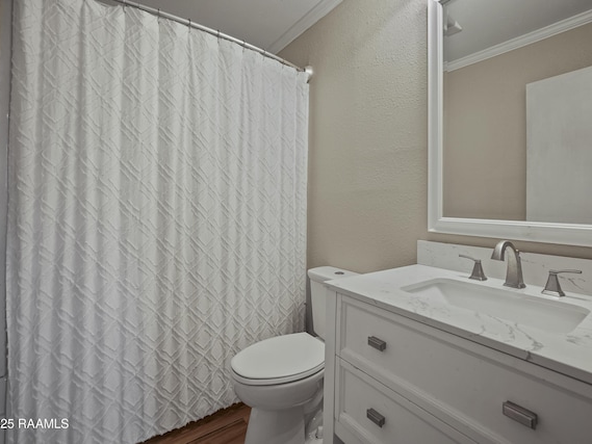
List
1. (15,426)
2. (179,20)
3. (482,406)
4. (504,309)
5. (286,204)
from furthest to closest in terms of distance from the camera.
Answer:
1. (286,204)
2. (179,20)
3. (15,426)
4. (504,309)
5. (482,406)

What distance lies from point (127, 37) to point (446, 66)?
1.37 meters

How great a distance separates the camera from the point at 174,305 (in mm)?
1435

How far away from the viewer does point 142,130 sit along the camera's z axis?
133cm

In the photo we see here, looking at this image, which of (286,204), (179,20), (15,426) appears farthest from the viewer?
(286,204)

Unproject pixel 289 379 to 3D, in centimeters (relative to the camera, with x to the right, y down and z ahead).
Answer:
(-2, 62, 116)

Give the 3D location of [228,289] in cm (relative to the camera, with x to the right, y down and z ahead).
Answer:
(-36, 36, 159)

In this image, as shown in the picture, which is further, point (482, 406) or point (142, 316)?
point (142, 316)

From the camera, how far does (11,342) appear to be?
114 cm

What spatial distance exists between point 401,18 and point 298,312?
1.72 m

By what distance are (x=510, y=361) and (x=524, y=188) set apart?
2.31ft

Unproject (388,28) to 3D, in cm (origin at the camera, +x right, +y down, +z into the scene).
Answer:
(46, -96, 143)

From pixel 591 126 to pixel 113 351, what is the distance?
1.93m

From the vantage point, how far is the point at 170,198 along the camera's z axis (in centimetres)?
140

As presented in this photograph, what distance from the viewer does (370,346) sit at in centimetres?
80

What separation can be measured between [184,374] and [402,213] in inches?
52.2

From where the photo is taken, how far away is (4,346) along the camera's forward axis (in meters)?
1.18

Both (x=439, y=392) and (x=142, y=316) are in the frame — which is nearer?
(x=439, y=392)

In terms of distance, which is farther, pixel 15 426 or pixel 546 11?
pixel 15 426

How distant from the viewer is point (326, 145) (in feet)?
6.01

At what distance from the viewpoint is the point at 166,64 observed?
1388mm

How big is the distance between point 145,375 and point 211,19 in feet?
7.03

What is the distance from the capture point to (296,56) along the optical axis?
2.10m
